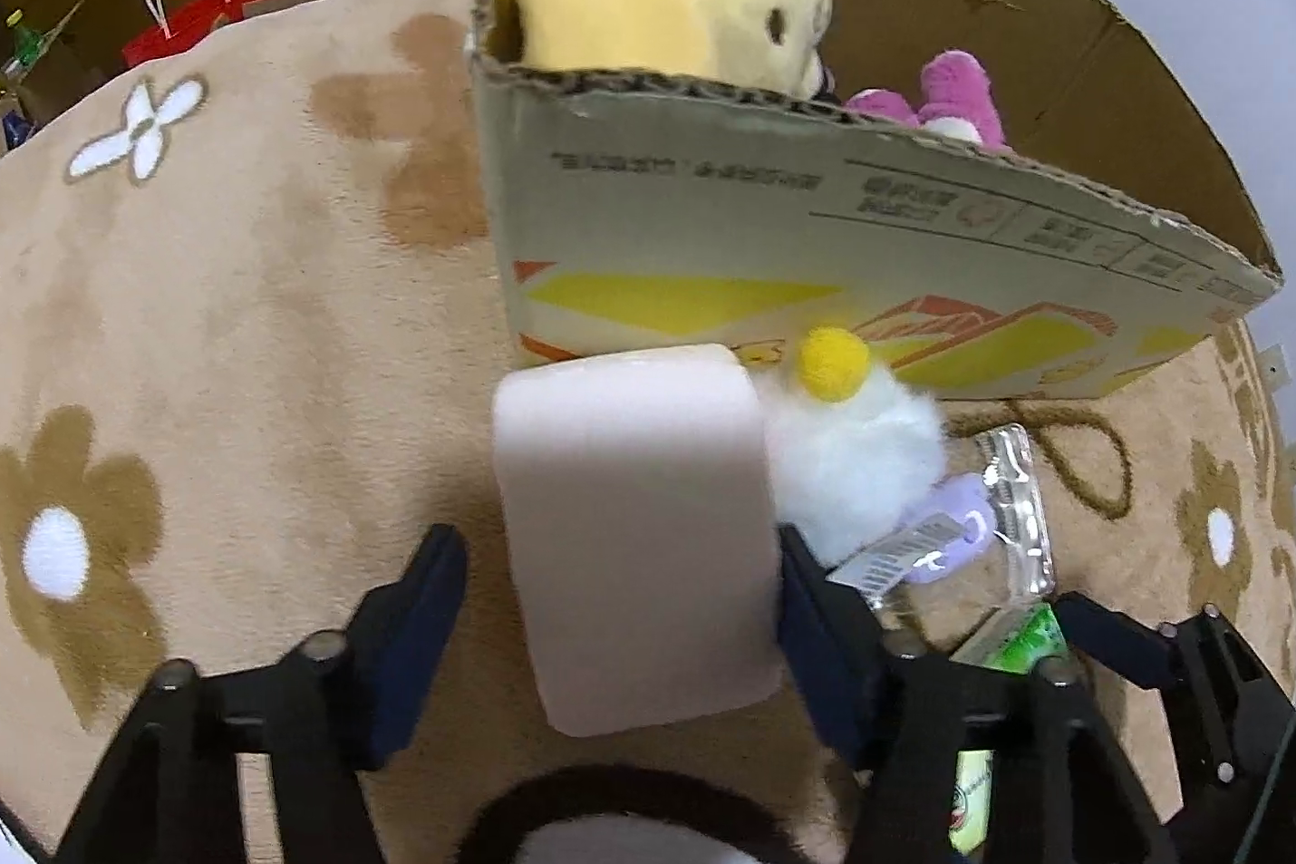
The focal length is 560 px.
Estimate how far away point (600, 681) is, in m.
0.098
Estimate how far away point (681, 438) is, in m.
0.098
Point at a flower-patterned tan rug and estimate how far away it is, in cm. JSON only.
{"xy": [200, 352], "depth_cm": 15.1}
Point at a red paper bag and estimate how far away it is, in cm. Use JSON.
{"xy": [220, 8], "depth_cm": 45.6}
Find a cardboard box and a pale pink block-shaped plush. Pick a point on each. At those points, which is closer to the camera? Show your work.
Cardboard box: pixel (653, 208), depth ≈ 7.5 cm
Pale pink block-shaped plush: pixel (628, 462), depth ≈ 9.7 cm
Comparison: 7.5 < 9.7
Closer to the camera: cardboard box
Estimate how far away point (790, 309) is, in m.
0.106
